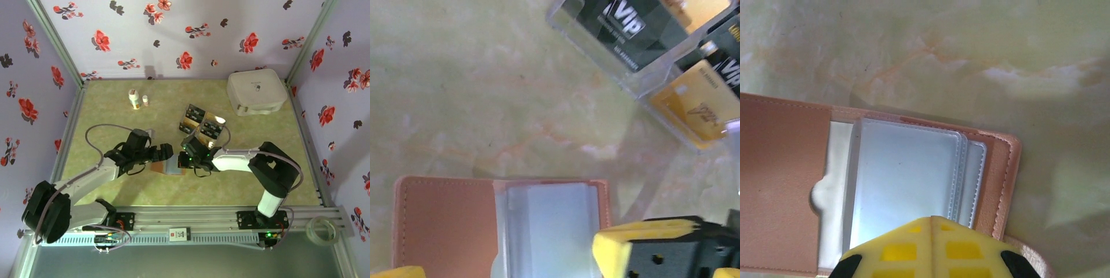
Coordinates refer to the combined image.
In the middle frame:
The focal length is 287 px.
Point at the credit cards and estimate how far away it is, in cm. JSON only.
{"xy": [694, 102], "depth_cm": 25.1}
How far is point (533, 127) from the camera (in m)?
0.20
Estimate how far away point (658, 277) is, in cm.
15.2
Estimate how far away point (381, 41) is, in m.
0.15
